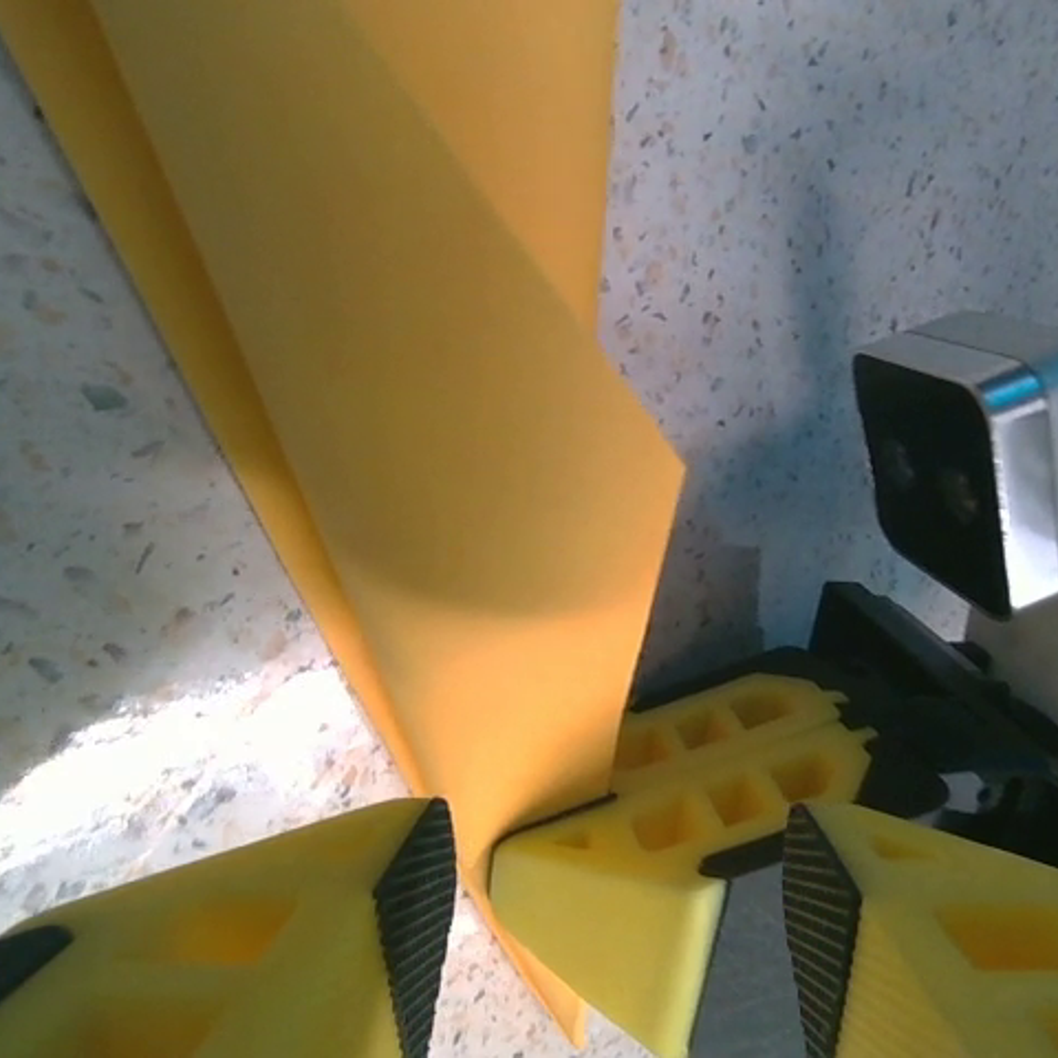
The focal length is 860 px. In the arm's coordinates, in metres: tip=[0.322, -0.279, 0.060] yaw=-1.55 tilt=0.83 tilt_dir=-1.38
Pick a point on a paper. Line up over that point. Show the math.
Paper: pixel (349, 192)
Where the gripper would land: (413, 710)
Gap right in the picture ≈ -0.004 m
Gap up in the picture ≈ 0.066 m
Picture right, in the arm's axes = (cos(yaw), sin(yaw)) = (cos(-1.55), sin(-1.55)) = (0.021, -1.000)
Picture up, in the arm's axes = (-sin(yaw), cos(yaw)) = (1.000, 0.021)
Move = gap right × picture right + gap up × picture up = -0.004 × (0.021, -1.000) + 0.066 × (1.000, 0.021) = (0.066, 0.005) m
New position = tip + move = (0.322, -0.279) + (0.066, 0.005) = (0.388, -0.274) m
Length of the move = √(0.066² + 0.005²) = 0.066 m
Lined up before moving (within 0.02 m)? 0.066 ≥ 0.02, so no
